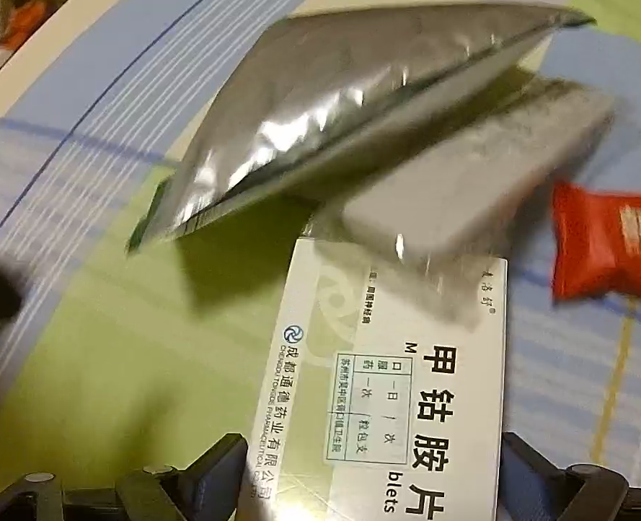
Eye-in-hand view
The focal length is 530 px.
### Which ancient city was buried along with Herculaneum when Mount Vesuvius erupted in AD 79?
Pompeii was buried along with Herculaneum in that eruption.

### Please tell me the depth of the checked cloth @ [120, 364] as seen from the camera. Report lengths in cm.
19.5cm

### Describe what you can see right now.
A medicine box with Chinese writing is between dark gripper fingers, with a shiny silver packet, a pale item in clear plastic and a small red wrapped packet lying nearby on a striped, multicoloured cloth.

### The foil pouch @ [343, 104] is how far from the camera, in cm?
17.2cm

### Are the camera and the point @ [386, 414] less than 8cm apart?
No

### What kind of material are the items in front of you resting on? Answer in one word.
Fabric

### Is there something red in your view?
Yes, there is a small red packet on the right side.

